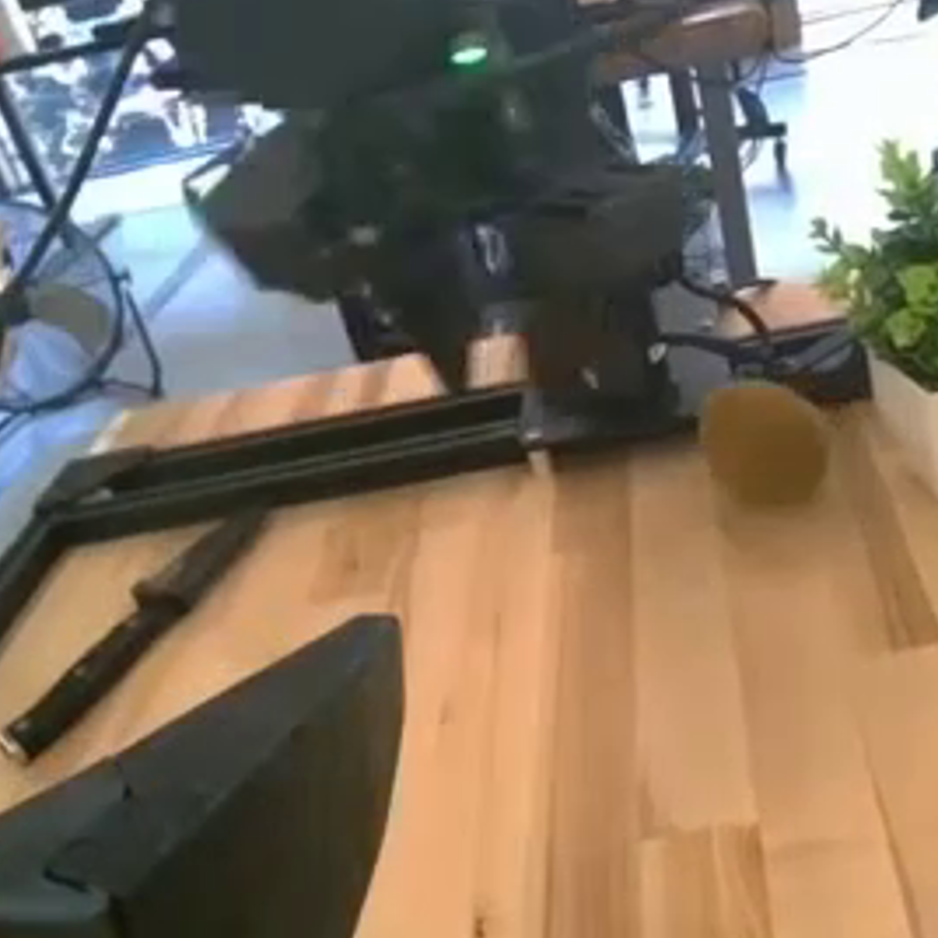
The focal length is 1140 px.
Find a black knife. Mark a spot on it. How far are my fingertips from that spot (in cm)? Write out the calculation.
Where the fingertips would meet: pixel (739, 668), depth ≈ 11.0 cm
Black knife: pixel (173, 593), depth ≈ 60.2 cm
Forward = object depth - fingertip depth = 60.2 - 11.0 = 49.2 cm
Right of the fingertips ≈ -25.5 cm
Down from the fingertips ≈ 4.7 cm
Total distance = √(forward² + right² + down²) = √(49.2² + (-25.5)² + 4.7²) = 55.6 cm
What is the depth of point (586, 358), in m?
0.646
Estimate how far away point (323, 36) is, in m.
0.290
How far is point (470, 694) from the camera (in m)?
0.502
